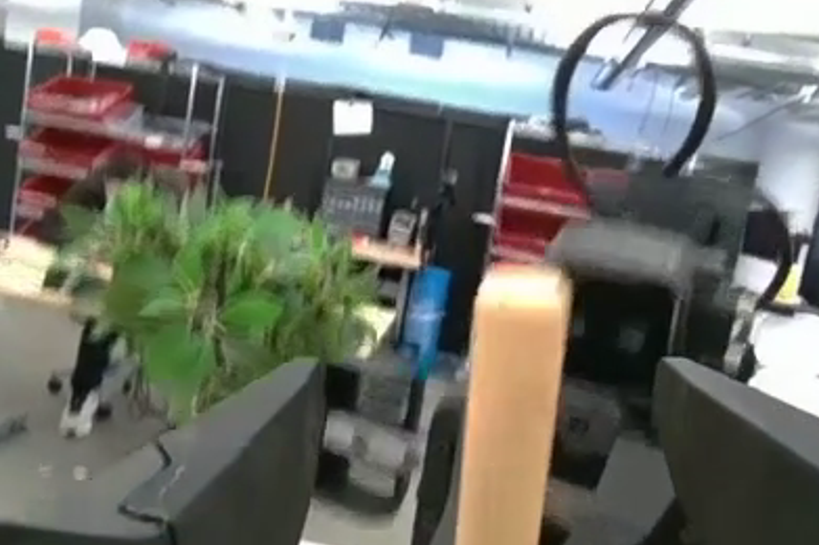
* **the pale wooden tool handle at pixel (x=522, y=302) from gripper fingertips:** 1.8 cm.
